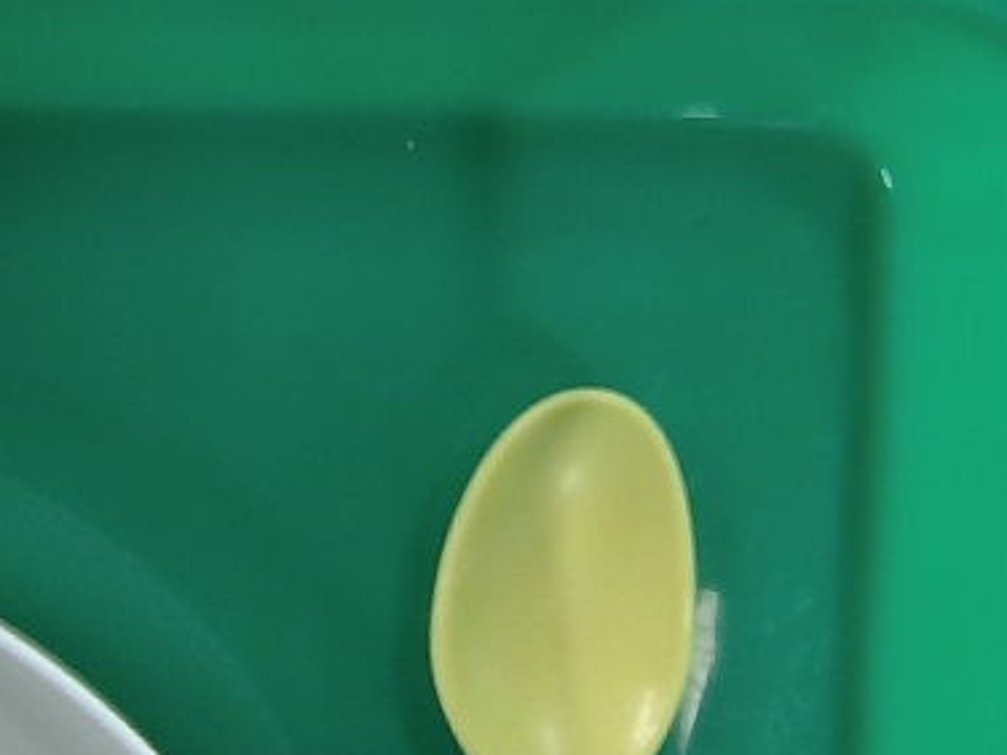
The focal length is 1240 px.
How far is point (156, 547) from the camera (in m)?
0.158
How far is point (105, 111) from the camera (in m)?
0.150
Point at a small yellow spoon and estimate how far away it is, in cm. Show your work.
Location: (566, 571)
Edge pixels: (437, 684), (684, 684)
Apparent size = 684 - 437 = 247 px
Physical size ≈ 2.9 cm
Depth = focal length × physical size / apparent size = 1240 × 2.9 / 247 = 14.6 cm
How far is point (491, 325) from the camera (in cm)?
15.8
